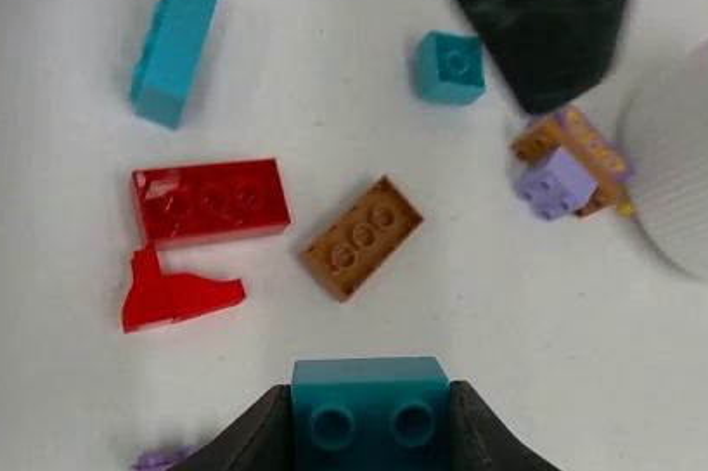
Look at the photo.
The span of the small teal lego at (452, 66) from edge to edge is 3.8 cm.
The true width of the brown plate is 3.2 cm.
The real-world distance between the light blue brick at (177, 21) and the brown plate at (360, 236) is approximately 12.7 cm.
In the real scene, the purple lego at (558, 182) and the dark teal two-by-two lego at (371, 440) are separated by 27.8 cm, point to point.
